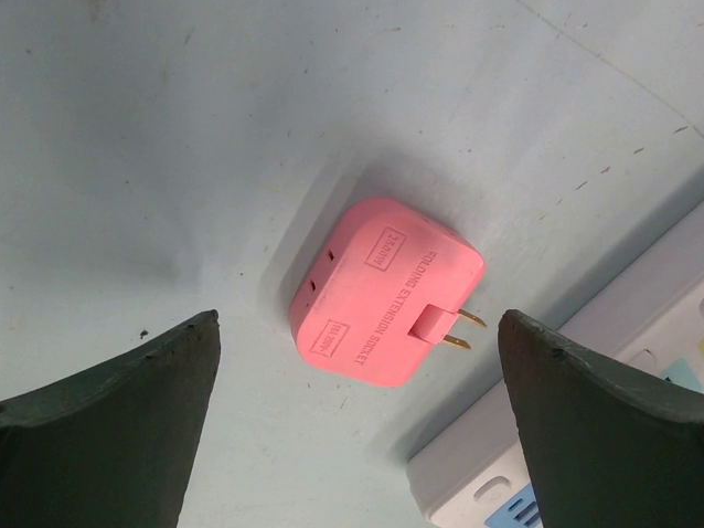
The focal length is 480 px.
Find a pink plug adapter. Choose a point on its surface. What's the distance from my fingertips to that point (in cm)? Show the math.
Where the fingertips would meet: at (358, 324), depth ~ 14.9 cm
Pink plug adapter: at (386, 292), depth ~ 16.4 cm
Forward = object depth - fingertip depth = 16.4 - 14.9 = 1.5 cm
Right of the fingertips ~ 1.0 cm
Down from the fingertips ~ -0.9 cm
Straight-line distance = sqrt(forward**2 + right**2 + down**2) = sqrt(1.5**2 + 1.0**2 + (-0.9)**2) = 2.0 cm
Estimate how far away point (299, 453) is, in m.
0.211
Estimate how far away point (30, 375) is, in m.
0.160
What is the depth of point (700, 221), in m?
0.198
